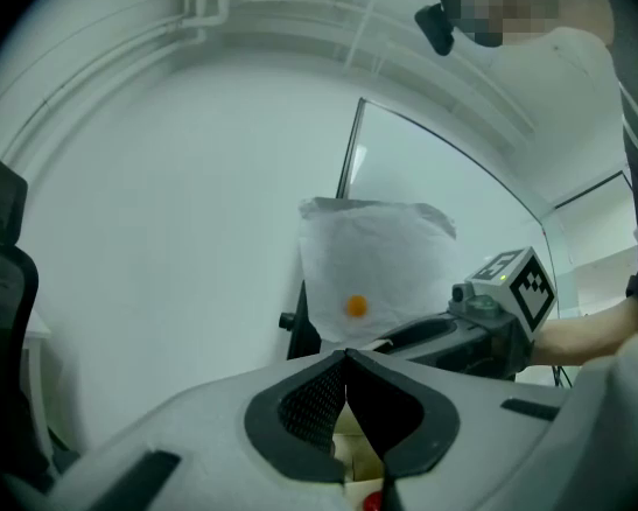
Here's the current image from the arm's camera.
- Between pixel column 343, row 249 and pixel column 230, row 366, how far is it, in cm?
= 21.9
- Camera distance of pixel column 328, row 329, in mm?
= 207
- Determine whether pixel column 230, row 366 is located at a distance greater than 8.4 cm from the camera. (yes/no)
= yes
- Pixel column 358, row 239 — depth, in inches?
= 10.2
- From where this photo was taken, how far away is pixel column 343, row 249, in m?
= 0.251
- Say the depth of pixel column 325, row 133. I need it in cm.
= 34.2
